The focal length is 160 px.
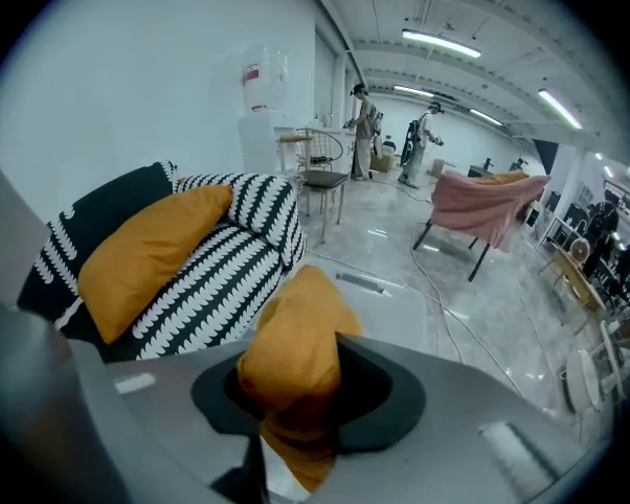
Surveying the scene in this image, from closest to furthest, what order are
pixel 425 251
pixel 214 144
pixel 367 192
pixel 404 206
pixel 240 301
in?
1. pixel 240 301
2. pixel 214 144
3. pixel 425 251
4. pixel 404 206
5. pixel 367 192

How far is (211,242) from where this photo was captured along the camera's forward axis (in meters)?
0.44

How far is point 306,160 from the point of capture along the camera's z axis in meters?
1.13

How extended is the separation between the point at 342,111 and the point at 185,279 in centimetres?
403.6

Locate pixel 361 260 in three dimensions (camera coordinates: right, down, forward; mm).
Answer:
(301, 57, 997)

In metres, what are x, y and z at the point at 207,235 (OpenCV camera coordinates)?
(-0.355, -0.056, 0.459)

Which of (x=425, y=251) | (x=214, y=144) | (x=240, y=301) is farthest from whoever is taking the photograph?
(x=425, y=251)

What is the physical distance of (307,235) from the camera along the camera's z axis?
1.19 meters

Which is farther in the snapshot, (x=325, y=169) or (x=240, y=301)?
(x=325, y=169)

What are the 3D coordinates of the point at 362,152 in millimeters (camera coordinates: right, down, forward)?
(774, -1604, 2255)

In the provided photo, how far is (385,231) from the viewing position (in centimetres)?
131.0

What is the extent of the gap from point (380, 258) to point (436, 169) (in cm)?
385.7

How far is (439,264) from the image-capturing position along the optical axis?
100.6 cm

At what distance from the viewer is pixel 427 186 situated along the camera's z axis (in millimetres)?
2864

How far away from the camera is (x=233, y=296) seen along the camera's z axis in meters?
0.34

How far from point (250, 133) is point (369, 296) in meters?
1.16

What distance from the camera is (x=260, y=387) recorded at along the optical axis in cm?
6.4

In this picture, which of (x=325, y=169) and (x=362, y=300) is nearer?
(x=362, y=300)

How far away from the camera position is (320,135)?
5.325ft

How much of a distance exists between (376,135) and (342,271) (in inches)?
98.81

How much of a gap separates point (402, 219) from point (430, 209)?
744 mm

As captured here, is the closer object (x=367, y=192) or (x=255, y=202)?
(x=255, y=202)

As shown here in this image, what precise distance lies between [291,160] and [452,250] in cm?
152.5
